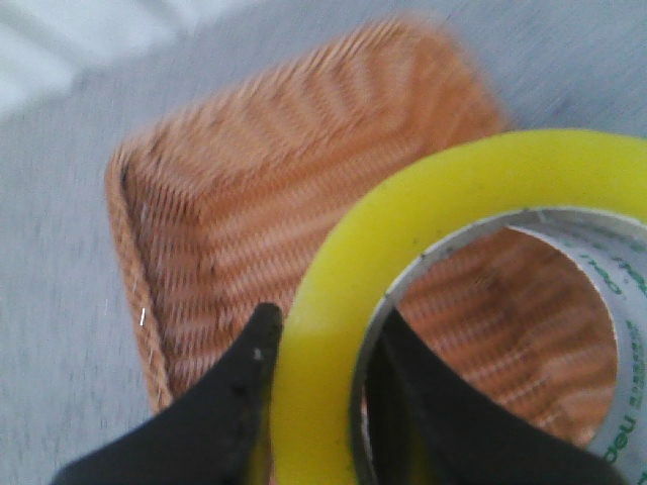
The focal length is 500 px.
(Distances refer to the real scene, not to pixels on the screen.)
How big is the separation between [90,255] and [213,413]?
0.35 metres

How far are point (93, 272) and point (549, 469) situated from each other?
38.0 centimetres

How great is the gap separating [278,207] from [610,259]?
9.47 inches

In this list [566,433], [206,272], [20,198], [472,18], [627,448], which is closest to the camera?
[627,448]

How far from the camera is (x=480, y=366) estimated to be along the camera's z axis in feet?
0.93

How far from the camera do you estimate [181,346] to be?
291 mm

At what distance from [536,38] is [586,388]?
23.1cm

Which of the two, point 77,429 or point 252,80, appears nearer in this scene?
point 252,80

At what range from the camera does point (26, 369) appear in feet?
1.22

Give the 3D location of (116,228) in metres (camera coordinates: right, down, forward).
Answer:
(-0.126, 0.004, 0.305)

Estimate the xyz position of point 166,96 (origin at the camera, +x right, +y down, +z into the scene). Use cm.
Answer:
(-12.7, -10.1, 40.2)

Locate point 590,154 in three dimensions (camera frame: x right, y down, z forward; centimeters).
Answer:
(4.7, -1.2, 8.8)

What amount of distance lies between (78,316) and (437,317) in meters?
0.26

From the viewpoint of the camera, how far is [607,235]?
106 mm

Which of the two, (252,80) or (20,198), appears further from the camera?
(20,198)

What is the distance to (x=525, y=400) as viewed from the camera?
0.27m

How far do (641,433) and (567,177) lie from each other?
8.4 centimetres

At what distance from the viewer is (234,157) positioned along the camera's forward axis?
33.8 cm

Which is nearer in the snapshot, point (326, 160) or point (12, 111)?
point (326, 160)

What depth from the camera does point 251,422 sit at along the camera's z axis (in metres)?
0.07

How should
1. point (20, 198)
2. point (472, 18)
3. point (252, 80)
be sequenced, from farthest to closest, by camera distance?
point (20, 198) > point (472, 18) > point (252, 80)

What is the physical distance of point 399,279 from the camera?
0.09m

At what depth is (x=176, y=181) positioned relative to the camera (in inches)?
13.30
